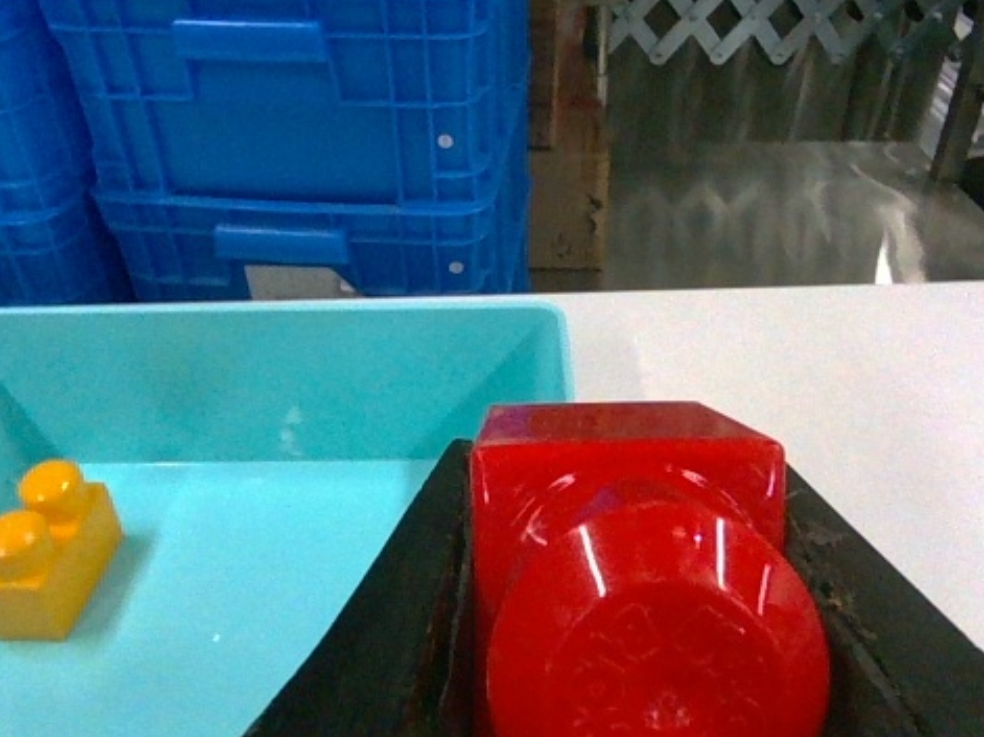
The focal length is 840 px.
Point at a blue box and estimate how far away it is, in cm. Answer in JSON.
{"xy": [209, 416], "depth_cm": 44.8}
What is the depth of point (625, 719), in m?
0.066
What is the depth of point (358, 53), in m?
0.579
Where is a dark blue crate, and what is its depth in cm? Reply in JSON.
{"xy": [243, 92], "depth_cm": 60.2}
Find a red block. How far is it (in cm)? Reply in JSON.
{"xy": [650, 639], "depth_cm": 6.5}
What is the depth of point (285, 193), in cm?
64.6
